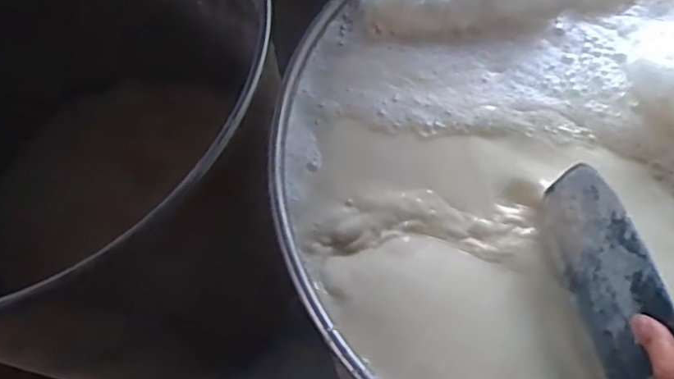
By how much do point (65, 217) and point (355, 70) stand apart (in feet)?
3.452

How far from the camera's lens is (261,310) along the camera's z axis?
1.338 m

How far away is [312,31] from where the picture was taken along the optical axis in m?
0.850

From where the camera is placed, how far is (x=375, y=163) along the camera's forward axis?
2.588ft

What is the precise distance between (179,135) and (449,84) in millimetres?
1105

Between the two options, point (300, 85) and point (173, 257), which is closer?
point (300, 85)

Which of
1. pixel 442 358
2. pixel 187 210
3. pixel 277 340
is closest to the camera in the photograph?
pixel 442 358

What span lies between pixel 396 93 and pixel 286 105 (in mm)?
150

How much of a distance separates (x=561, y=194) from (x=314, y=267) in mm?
295

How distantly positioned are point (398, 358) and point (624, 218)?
0.914ft

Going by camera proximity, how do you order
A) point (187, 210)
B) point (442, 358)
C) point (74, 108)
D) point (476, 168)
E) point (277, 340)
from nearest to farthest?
point (442, 358) → point (476, 168) → point (187, 210) → point (277, 340) → point (74, 108)

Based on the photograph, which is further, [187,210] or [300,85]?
[187,210]

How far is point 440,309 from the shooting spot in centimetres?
71.8

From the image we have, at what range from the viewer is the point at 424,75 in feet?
2.759

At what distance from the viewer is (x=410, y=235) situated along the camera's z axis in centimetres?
75.4

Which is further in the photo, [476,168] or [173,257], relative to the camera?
[173,257]

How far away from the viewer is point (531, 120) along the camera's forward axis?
79.2 centimetres

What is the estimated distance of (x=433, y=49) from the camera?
85.3cm

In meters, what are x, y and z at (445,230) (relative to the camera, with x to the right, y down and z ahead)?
(0.132, 0.050, 0.756)

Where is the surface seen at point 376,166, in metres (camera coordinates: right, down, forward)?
(0.050, -0.029, 0.787)

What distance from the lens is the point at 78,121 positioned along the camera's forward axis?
154.4 cm

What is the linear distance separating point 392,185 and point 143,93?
1054 mm

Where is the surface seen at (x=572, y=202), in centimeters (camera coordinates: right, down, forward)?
(26.0, 1.4, 68.1)
